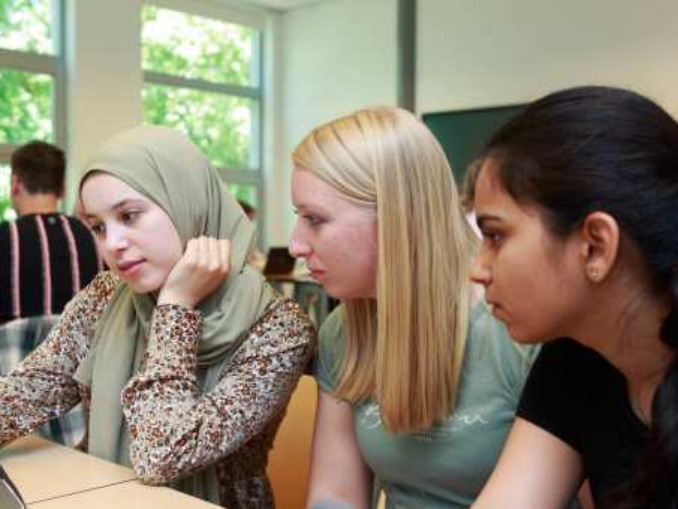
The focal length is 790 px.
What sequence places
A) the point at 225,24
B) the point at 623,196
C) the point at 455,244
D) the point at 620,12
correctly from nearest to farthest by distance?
the point at 623,196, the point at 455,244, the point at 620,12, the point at 225,24

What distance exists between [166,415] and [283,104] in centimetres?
697

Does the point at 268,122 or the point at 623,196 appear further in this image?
the point at 268,122

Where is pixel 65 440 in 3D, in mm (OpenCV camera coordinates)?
(-758, 516, 2160)

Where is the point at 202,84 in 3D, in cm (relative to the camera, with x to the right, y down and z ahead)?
(-123, -154, 714)

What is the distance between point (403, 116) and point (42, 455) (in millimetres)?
816

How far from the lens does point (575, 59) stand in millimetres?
6006

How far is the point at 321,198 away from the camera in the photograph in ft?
3.88

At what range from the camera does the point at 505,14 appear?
6381mm

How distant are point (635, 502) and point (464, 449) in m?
0.31

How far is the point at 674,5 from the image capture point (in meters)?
5.50

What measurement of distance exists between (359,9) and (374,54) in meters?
0.46

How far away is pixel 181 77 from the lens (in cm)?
687

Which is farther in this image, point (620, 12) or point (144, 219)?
point (620, 12)

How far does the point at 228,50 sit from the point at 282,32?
684mm

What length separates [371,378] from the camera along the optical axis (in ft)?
3.97

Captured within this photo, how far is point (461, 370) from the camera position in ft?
3.87

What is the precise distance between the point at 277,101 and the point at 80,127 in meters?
2.47

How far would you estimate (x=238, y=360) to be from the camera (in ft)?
4.26

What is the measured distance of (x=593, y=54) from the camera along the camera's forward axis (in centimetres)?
591

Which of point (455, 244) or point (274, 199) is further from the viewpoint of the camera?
point (274, 199)

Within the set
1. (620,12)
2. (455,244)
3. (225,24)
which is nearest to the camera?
(455,244)

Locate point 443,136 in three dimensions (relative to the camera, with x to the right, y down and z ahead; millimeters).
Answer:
(885, -995, 6776)
